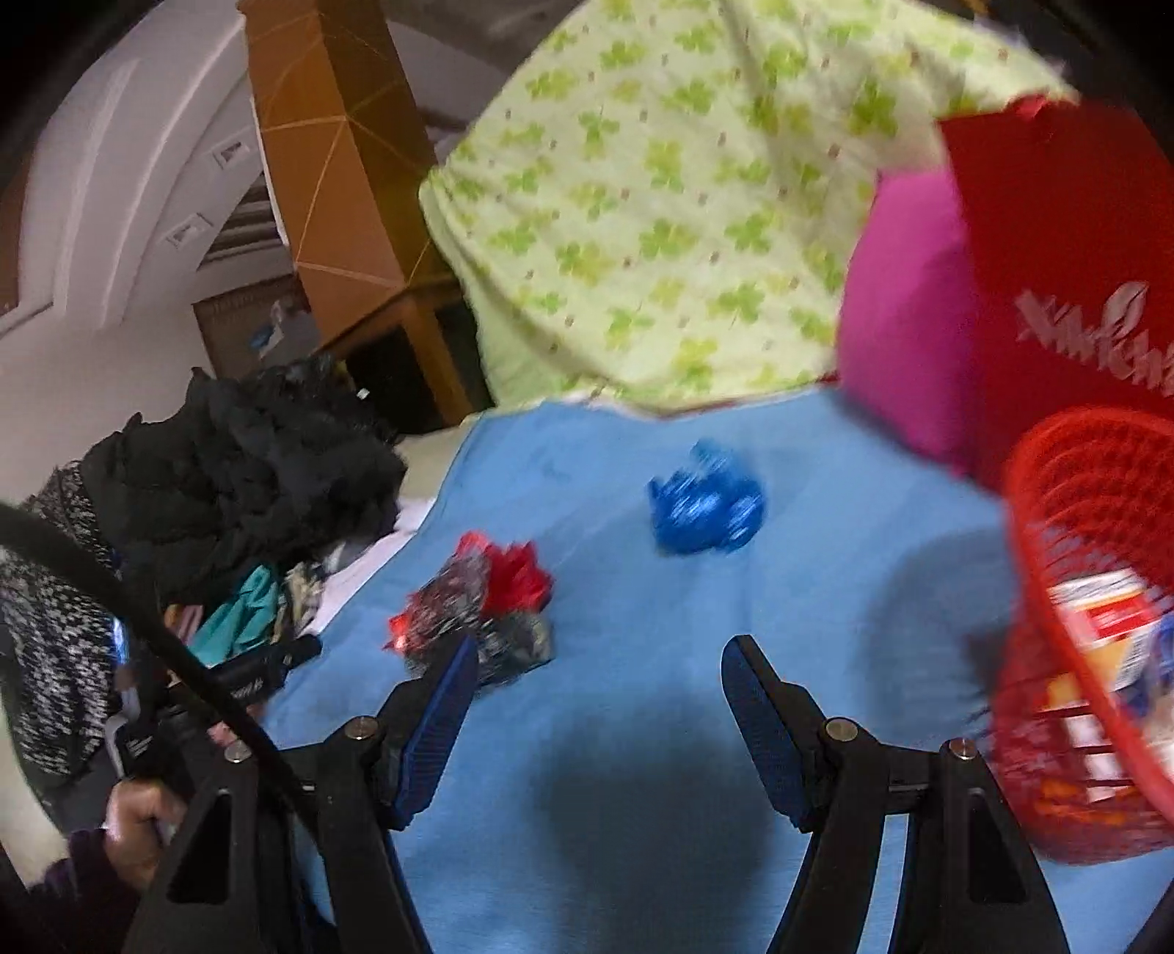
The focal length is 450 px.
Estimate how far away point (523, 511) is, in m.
0.613
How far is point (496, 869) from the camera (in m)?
0.188
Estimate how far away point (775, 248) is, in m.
0.780
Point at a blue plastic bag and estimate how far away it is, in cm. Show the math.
Position in the image: (711, 505)
Endpoints: (659, 544), (746, 473)
Span in pixels = sqrt((746 - 659)^2 + (544 - 473)^2) = 112 px
Actual span: about 9.5 cm
Distance from the camera = focal length * actual span / span in pixels = 450 * 9.5 / 112 = 38.2 cm
